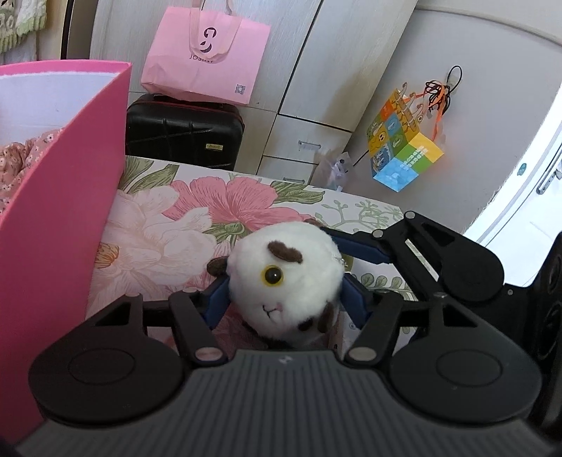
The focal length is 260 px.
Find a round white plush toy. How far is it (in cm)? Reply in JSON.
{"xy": [285, 285], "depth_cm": 12.6}
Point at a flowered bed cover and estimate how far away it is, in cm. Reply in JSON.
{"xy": [169, 225], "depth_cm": 20.6}
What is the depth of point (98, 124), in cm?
12.5
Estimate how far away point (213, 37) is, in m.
0.577
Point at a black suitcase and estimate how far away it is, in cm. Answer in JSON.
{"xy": [183, 130], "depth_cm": 63.1}
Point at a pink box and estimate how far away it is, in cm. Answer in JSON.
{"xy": [67, 197], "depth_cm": 9.6}
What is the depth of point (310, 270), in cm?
13.0
